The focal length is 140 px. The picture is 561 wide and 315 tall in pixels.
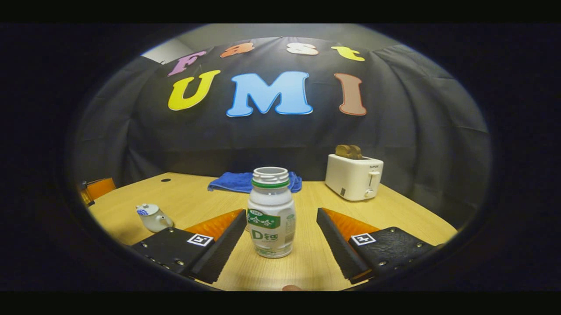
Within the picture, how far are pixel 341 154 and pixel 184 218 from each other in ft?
1.66

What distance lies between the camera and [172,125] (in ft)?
2.03

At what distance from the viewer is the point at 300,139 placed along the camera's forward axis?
568 millimetres

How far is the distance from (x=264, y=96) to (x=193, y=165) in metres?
0.51

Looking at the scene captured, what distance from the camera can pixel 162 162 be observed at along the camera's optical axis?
0.67 m

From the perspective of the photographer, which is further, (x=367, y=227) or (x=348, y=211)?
(x=348, y=211)

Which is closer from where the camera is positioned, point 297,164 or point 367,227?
point 367,227

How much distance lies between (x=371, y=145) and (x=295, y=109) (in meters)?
0.38

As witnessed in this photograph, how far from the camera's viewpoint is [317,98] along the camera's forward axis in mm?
523

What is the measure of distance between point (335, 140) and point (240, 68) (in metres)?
0.60

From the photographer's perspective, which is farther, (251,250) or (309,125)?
(309,125)

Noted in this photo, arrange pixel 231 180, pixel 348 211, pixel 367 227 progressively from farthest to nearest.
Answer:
pixel 231 180, pixel 348 211, pixel 367 227

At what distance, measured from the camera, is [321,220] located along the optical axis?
0.429 ft

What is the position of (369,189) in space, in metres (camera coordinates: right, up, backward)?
(0.261, -0.059, -0.345)

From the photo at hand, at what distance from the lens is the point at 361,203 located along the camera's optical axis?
0.35 meters

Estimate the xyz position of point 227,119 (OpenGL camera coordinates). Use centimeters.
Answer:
(-21.9, 26.1, -57.7)

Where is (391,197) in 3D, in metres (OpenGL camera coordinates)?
(0.378, -0.097, -0.360)

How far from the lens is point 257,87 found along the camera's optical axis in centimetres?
53.2

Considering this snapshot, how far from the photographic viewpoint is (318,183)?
54.2 cm

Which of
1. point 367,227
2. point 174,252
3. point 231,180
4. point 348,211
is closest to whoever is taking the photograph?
point 174,252

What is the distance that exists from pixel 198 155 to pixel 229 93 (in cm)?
36.9

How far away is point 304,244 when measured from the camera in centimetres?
21.3

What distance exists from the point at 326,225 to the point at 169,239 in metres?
0.13
